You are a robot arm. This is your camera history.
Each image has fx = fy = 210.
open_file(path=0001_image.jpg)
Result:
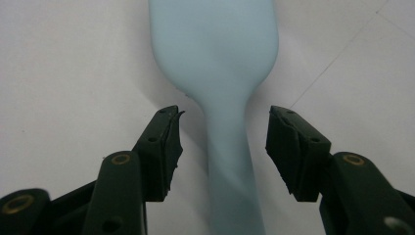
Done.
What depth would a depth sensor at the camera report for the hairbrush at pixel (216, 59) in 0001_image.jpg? 9.2cm
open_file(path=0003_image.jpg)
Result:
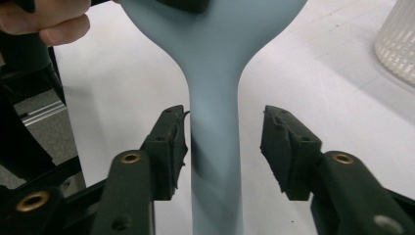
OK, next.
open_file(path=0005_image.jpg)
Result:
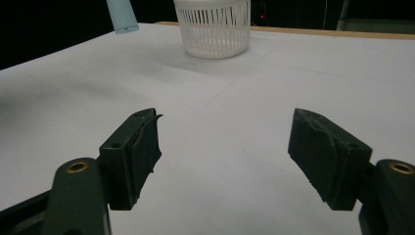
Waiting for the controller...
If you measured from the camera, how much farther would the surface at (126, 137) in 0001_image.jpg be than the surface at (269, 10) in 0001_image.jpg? 3.8cm
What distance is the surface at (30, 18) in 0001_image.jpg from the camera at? 15.2cm
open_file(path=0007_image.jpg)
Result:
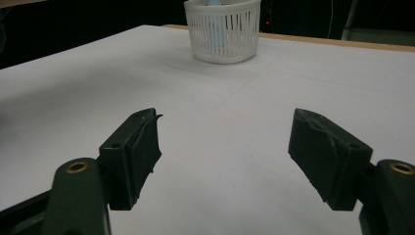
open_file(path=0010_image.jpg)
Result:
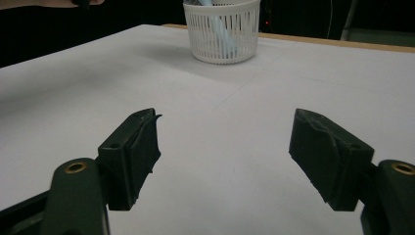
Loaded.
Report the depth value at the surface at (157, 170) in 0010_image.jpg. 19.2cm
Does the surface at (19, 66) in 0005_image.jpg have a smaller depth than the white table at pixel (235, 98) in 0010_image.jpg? no
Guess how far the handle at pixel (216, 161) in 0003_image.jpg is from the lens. 9.7cm
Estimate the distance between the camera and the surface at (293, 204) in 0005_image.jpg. 14.7cm
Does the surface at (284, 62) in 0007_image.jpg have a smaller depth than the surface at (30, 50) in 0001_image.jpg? no
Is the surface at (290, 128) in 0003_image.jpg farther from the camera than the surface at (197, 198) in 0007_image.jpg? no
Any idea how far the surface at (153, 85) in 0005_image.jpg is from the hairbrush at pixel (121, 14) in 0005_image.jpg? 10.2cm
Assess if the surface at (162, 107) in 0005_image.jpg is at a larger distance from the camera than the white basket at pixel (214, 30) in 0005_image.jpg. no
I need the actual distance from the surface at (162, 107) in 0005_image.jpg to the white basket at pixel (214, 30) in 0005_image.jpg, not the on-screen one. 15.1cm
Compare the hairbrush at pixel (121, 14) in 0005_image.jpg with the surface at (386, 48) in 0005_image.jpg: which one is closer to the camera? the hairbrush at pixel (121, 14) in 0005_image.jpg
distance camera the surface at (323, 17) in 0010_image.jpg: 140.3cm
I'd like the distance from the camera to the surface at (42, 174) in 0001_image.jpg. 12.8cm
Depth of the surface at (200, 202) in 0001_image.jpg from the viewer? 12.6cm
